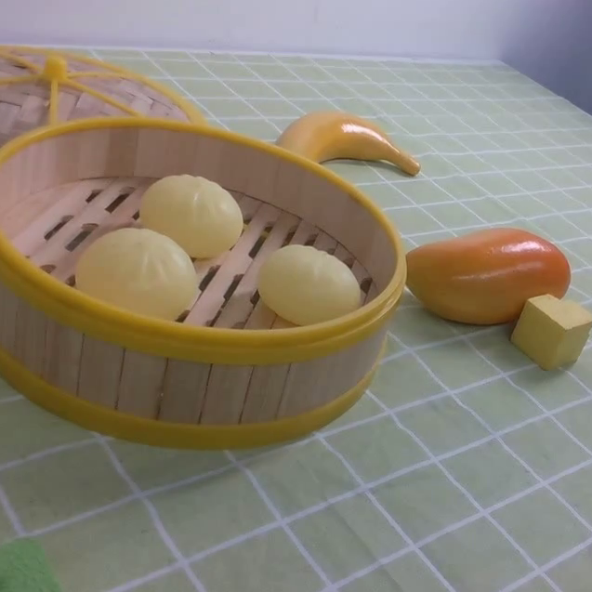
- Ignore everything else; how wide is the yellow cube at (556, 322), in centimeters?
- 4.7 centimeters
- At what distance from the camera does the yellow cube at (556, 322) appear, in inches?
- 20.8 inches
